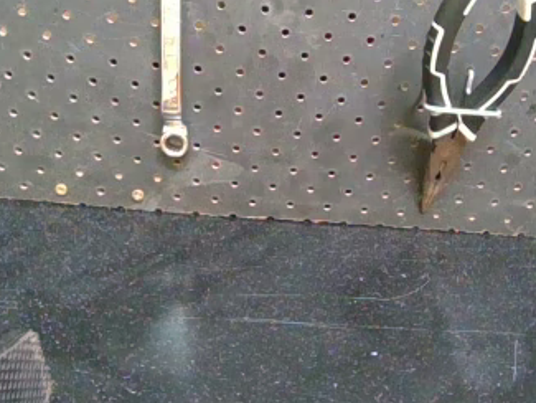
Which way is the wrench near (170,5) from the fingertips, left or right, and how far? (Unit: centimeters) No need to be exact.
8 centimeters to the left
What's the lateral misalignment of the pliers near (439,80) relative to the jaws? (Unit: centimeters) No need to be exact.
7 centimeters to the right
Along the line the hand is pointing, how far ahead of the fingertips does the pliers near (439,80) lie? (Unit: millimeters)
About 215 millimeters
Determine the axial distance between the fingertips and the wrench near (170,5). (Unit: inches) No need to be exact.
About 9 inches
